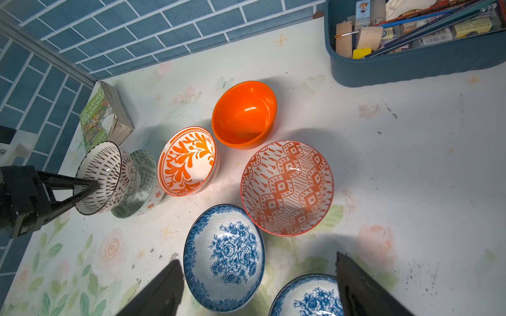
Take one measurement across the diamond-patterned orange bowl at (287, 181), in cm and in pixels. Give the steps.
Actual size: about 11.6 cm
Opposite edges: (241, 188), (333, 188)
Size in pixels = 333 - 241 = 92 px
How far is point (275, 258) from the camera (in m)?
0.258
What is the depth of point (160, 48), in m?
0.514
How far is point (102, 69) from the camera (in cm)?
61.3
